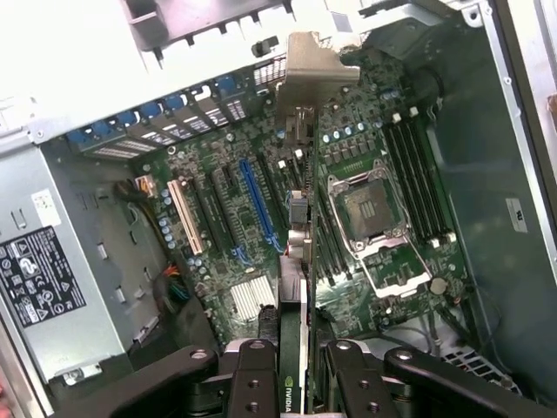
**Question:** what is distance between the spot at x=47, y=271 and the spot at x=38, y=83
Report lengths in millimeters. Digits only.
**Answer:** 265

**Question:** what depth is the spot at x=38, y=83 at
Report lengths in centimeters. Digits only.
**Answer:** 39.3

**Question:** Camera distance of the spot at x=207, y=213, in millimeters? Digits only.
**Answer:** 389

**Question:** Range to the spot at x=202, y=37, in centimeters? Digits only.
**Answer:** 39.3

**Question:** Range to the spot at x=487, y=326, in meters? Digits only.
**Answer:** 0.402

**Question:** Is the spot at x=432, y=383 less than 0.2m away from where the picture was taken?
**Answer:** Yes.

